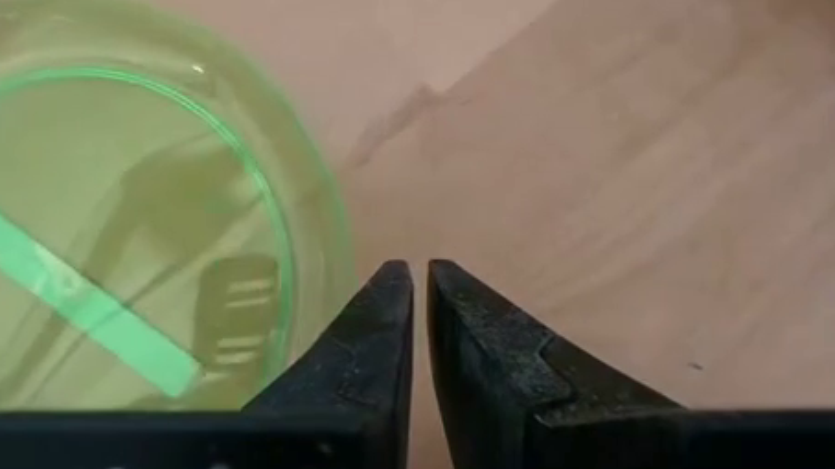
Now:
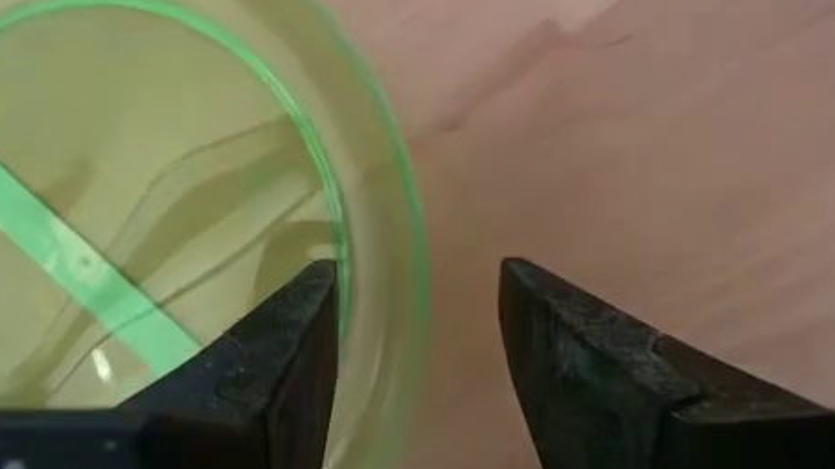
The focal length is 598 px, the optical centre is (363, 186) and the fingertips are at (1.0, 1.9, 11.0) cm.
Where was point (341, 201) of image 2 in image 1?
[281, 218]
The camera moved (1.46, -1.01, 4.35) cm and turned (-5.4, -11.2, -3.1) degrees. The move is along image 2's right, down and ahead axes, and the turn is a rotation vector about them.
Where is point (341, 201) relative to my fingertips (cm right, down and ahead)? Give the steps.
Match in image 1: (281, 218)
Lens distortion: small
Corrected for the turn = (281, 218) rotated by (5.4, 11.2, 3.1) degrees = (398, 160)
Parallax in x = 398 − 341 = 57 px
Pixels from centre = 398 − 363 = 35 px
Depth = (focal length × move right − pixels from centre × move ahead) ÷ parallax = (598 × 1.46 − 35 × 4.35) ÷ 57 = (873.08 − 152.25) ÷ 57 = 720.83 ÷ 57 = 12.6 cm
Right of the camera = (x − centre x) × depth ÷ focal length = (341 − 363) × 12.6 ÷ 598 = -0.5 cm
Down from the camera = (y − centre y) × depth ÷ focal length = (201 − 186) × 12.6 ÷ 598 = 0.3 cm
Offset = (right, down, depth) − fingertips = (-0.5, 0.3, 12.6) − (1.0, 1.9, 11.0) = (-1.5, -1.6, 1.6) cm
If I closed now, would that point be between the fingertips? no
